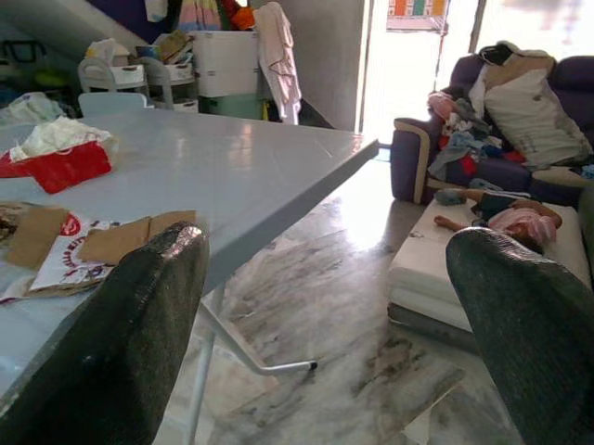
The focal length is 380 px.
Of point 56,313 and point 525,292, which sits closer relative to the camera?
point 525,292

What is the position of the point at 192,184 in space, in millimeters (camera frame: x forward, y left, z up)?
(537, 147, 45)

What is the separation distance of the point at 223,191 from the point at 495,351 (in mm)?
463

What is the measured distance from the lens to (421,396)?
3.423 feet

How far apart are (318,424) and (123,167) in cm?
79.0

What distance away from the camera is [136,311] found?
0.062 meters

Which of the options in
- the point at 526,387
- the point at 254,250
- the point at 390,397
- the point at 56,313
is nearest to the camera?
the point at 526,387

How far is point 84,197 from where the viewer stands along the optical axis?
49.4 centimetres

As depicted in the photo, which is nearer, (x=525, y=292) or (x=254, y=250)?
(x=525, y=292)

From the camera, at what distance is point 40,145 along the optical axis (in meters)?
0.590

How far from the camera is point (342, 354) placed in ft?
3.841

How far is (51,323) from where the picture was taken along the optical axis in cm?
26.8

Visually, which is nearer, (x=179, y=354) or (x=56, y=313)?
(x=179, y=354)

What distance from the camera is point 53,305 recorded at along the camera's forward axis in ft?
0.927

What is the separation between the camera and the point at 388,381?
1.086 meters

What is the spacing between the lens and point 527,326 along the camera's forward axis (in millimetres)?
69

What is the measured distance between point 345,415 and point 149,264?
1067 mm

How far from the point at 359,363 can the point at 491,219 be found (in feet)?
2.476

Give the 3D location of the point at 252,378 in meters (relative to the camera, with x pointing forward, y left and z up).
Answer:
(1.097, 0.126, -0.471)

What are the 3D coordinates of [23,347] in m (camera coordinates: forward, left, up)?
(0.247, 0.177, -0.085)

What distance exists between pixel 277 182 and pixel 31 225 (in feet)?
0.991

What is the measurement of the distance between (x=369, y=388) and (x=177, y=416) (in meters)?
0.524

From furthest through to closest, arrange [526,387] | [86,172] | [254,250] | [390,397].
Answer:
[390,397] → [86,172] → [254,250] → [526,387]
